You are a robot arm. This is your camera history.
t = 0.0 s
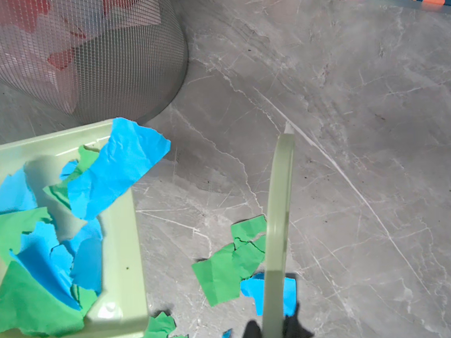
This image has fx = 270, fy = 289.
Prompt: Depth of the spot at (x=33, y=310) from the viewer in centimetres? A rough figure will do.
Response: About 19 cm

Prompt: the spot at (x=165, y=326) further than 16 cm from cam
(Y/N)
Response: Y

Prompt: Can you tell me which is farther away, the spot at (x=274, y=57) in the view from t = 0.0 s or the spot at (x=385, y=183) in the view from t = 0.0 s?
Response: The spot at (x=274, y=57) in the view from t = 0.0 s

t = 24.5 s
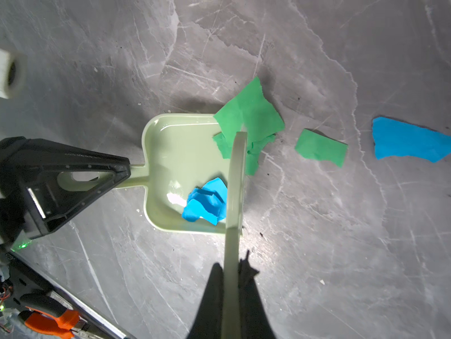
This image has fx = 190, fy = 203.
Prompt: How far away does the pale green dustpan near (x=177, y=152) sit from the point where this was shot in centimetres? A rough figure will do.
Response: About 23 cm

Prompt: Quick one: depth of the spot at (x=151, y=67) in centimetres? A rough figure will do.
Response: About 22 cm

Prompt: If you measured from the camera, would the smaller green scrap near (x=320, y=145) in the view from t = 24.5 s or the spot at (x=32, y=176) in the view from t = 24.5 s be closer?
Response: The spot at (x=32, y=176) in the view from t = 24.5 s

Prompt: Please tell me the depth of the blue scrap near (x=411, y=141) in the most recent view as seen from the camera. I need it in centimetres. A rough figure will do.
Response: About 18 cm

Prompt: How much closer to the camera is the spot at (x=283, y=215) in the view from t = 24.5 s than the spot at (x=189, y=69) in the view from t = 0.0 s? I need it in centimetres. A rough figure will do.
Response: 22 cm

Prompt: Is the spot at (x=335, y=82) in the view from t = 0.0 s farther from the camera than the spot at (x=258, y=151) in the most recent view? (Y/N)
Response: Y

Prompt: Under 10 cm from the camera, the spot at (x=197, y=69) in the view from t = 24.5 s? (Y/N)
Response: N

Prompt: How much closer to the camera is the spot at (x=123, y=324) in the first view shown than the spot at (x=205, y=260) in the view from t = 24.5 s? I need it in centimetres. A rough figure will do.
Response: 7 cm

